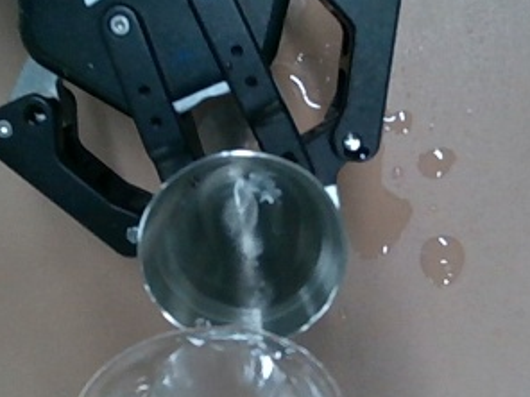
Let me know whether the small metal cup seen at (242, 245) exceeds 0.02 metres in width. yes
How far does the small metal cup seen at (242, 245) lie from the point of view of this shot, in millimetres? 150
